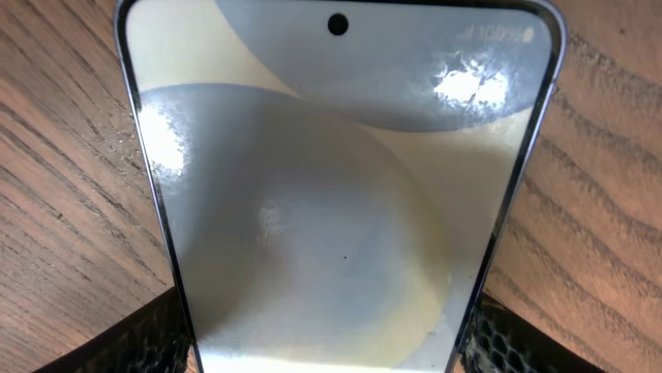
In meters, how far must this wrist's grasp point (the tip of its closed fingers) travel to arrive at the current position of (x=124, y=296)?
0.059

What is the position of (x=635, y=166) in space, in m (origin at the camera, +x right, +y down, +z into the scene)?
(0.068, -0.005, 0.075)

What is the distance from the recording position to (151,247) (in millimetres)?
88

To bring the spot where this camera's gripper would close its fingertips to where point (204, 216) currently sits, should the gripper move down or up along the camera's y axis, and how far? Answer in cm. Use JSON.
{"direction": "up", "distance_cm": 2.7}

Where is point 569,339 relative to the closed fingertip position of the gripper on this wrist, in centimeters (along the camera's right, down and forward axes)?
(7.4, 1.3, 0.7)

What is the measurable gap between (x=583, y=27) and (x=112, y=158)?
10.0cm

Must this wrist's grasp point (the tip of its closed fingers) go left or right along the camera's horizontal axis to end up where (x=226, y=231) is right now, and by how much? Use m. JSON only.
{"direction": "left", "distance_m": 0.022}

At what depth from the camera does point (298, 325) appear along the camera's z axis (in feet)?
0.281

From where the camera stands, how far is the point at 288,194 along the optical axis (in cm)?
6.9

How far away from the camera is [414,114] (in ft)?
0.198

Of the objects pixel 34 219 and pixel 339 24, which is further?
pixel 34 219

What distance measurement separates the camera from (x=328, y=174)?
66 mm

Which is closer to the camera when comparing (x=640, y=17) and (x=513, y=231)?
(x=640, y=17)

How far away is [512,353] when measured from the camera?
0.228 ft

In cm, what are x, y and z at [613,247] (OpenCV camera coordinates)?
(7.2, 1.5, 8.5)

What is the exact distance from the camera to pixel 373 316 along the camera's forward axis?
8.3 cm

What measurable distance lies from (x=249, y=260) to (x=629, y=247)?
0.095 m

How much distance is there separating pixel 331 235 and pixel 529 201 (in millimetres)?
48

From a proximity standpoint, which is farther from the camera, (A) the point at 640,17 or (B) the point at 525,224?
(B) the point at 525,224

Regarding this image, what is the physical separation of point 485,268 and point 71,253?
105mm

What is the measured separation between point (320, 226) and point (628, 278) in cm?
8.6

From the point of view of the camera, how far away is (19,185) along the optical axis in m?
0.080

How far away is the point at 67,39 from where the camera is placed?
0.064 meters

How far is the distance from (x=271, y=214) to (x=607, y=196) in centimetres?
7.8

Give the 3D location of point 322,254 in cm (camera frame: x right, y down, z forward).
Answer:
(-0.2, 1.5, 7.5)
